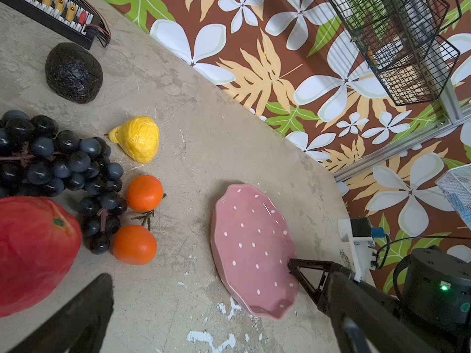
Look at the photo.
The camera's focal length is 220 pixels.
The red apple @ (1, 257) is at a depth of 5in.
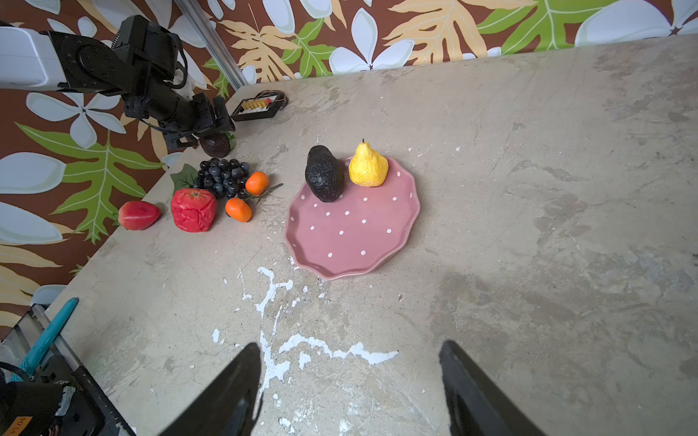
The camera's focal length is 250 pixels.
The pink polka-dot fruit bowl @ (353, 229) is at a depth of 13in.
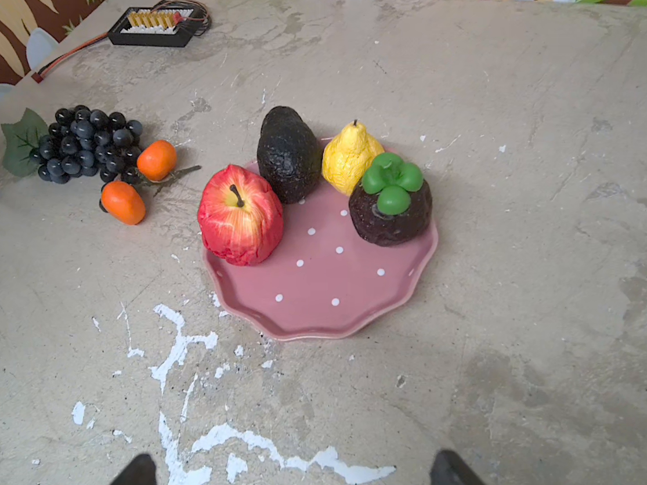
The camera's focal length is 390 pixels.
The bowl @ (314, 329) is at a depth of 12in.
